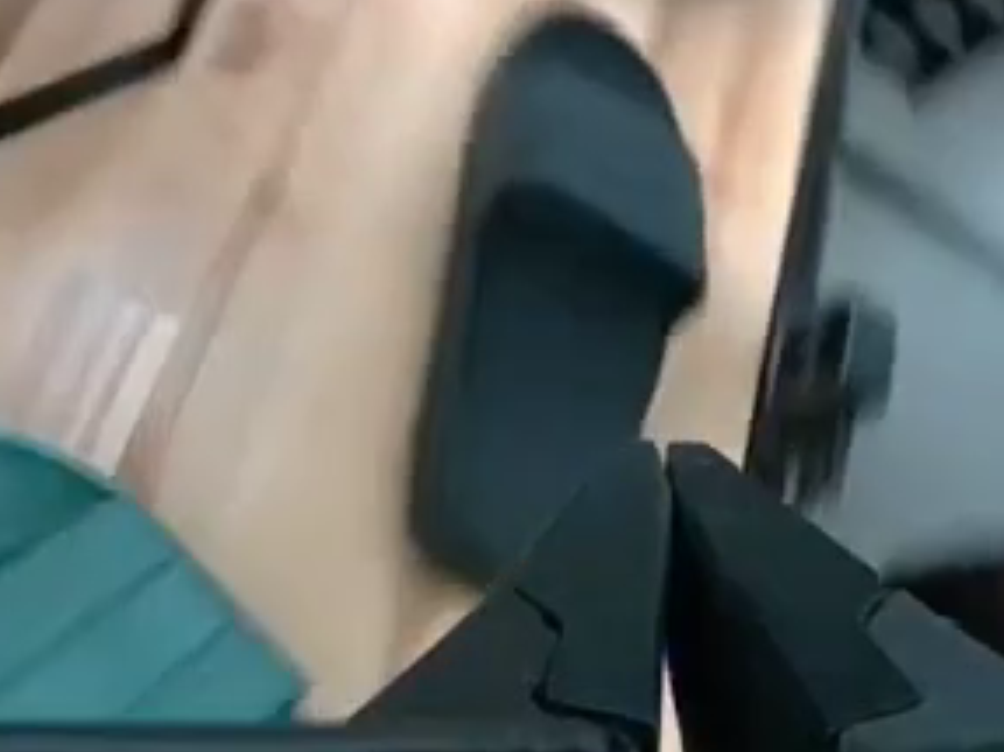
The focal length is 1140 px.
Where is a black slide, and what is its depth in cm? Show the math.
Pixel: (575, 271)
Edges: (446, 284), (673, 324)
Apparent span = sqrt((673 - 446)^2 + (324 - 284)^2) = 230 px
Real span ≈ 8.4 cm
Depth = focal length * real span / apparent span = 1140 * 8.4 / 230 = 41.6 cm
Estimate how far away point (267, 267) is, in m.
0.394
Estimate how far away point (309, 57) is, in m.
0.430
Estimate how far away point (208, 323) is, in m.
0.377
